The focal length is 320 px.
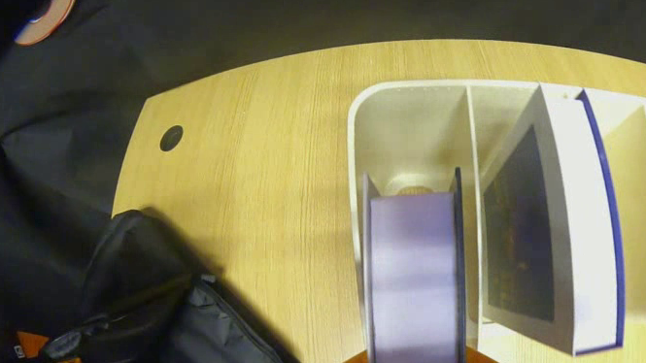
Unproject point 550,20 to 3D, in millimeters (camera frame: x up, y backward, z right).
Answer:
(279, -302, 283)

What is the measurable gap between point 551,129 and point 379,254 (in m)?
0.111

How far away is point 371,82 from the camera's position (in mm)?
443

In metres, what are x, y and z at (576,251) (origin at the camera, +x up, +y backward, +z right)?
(-0.032, -0.100, 0.108)

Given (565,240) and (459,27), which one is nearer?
(565,240)

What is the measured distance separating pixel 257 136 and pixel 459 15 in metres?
0.349

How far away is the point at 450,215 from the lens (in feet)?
0.361

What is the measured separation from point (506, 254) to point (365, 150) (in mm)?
145

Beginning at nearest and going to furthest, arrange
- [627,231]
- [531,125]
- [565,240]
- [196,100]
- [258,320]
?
[565,240] → [531,125] → [627,231] → [258,320] → [196,100]

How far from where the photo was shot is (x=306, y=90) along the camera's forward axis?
0.478 m

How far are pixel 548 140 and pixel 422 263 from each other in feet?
0.330

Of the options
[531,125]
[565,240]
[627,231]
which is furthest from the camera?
[627,231]

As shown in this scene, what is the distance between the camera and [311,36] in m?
0.456

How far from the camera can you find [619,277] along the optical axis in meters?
0.087

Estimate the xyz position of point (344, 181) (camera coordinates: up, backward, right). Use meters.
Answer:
(-0.001, -0.397, 0.027)

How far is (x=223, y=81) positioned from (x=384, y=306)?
57.0 centimetres

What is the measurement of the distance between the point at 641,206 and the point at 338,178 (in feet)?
1.115

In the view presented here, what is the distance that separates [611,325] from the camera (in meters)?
0.080

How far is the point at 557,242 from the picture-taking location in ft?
0.382

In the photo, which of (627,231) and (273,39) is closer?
(627,231)

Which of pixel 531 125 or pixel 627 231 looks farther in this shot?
pixel 627 231

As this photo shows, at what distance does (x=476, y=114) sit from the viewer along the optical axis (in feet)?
0.737

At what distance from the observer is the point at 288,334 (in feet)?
1.140
